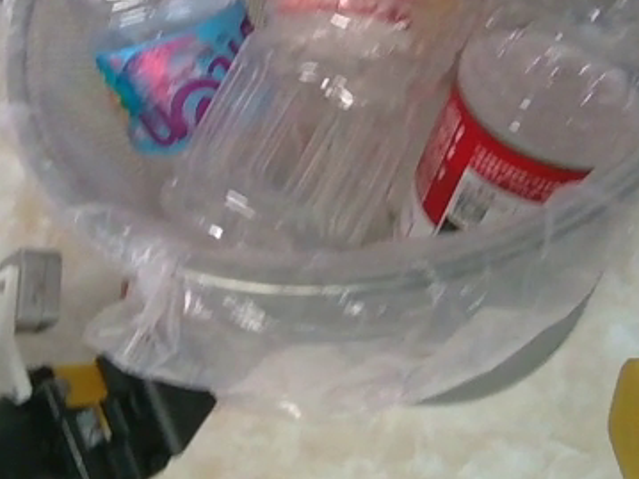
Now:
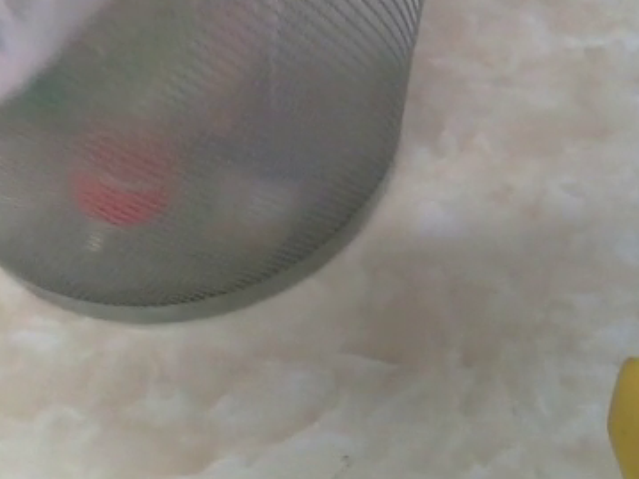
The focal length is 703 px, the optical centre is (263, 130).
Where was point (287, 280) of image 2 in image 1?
[509, 383]
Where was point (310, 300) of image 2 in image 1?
[526, 397]
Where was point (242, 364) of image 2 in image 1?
[479, 440]
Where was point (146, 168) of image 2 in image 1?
hidden
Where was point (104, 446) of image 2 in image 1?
out of view
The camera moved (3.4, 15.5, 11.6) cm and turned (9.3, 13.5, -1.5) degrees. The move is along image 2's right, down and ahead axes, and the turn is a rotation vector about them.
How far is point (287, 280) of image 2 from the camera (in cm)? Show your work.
Match in image 1: (509, 383)
Lens distortion: small
With the camera's turn undone = (509, 383) rotated by (-9.3, -13.5, 1.5) degrees = (337, 508)
Disparity in y = 508 - 280 = 228 px
Pixels from centre = 508 - 130 = 378 px
Depth = (focal length * move down - pixels from centre * move ahead) / disparity = (703 * 15.5 - 378 * 11.6) / 228 = (10896.5 - 4384.8) / 228 = 6511.7 / 228 = 28.6 cm
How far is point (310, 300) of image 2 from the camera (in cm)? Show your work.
Match in image 1: (526, 397)
Lens distortion: small
With the camera's turn undone = (526, 397) rotated by (-9.3, -13.5, 1.5) degrees = (353, 522)
Disparity in y = 522 - 300 = 222 px
Pixels from centre = 522 - 130 = 392 px
Depth = (focal length * move down - pixels from centre * move ahead) / disparity = (703 * 15.5 - 392 * 11.6) / 222 = (10896.5 - 4547.2) / 222 = 6349.3 / 222 = 28.6 cm
